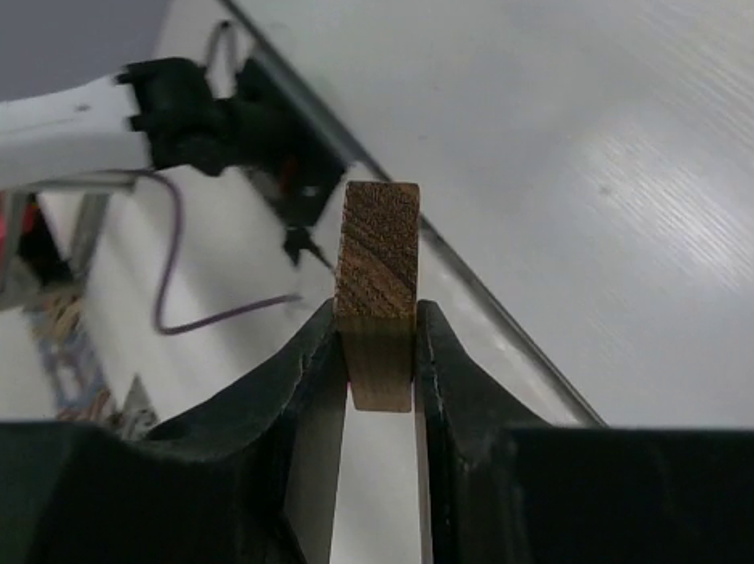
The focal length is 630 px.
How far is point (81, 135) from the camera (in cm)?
47.1
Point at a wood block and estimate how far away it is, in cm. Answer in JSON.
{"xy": [377, 275], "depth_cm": 12.0}
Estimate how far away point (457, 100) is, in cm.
46.5
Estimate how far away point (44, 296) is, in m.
1.565
